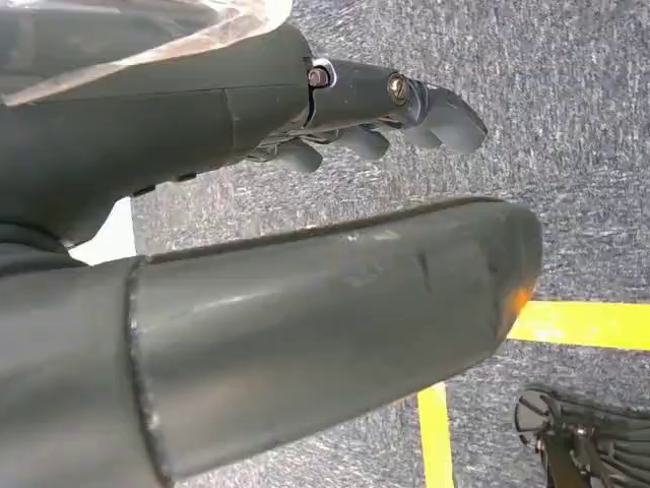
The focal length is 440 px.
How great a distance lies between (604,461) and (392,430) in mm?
339

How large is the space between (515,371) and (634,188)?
0.279 m

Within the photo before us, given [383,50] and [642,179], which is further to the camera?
[383,50]

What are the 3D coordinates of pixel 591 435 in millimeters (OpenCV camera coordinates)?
(314, 226, 476)

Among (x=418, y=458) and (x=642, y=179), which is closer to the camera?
(x=642, y=179)

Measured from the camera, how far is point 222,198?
983mm

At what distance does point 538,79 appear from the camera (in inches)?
19.72

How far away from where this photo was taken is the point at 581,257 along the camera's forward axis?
0.493 meters

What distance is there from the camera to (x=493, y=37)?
0.532m

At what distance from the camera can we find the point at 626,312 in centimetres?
46.6

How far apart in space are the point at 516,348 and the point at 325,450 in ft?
1.517

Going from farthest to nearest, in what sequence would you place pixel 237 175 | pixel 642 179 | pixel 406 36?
pixel 237 175 → pixel 406 36 → pixel 642 179

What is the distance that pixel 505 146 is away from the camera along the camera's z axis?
1.770ft

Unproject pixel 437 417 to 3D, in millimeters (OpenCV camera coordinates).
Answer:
(177, 272, 665)

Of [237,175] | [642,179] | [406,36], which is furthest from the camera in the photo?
[237,175]

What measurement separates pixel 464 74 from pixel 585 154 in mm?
191

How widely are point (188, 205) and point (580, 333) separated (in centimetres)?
88.5

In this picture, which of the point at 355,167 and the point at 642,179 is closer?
the point at 642,179

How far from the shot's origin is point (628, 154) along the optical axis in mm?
444

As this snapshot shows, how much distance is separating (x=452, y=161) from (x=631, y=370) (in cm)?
34.3

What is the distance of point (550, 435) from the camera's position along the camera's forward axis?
19.38 inches

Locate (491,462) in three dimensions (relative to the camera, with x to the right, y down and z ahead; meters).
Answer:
(0.243, 0.320, 0.610)

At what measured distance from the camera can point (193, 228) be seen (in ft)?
3.553
